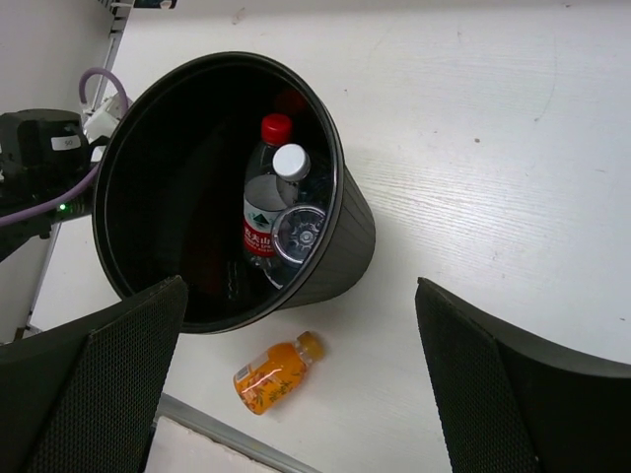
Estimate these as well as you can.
**Question:** For this image, determine the depth of point (501, 364). Reply in plain English.
**Answer:** I'd estimate 8.0 cm.

**Question:** How much further from the camera does point (201, 33) appear to be than point (74, 202)? Reply in plain English.
**Answer:** Around 27.6 cm deeper.

**Question:** Tell me which of point (113, 388) and point (604, 215) sits nearer to the lens. Reply in plain English.
**Answer:** Point (113, 388) is the nearer one.

**Question:** Can you tell how far point (444, 228) is from the camera? Reply in plain English.
**Answer:** I'd say 50.6 cm.

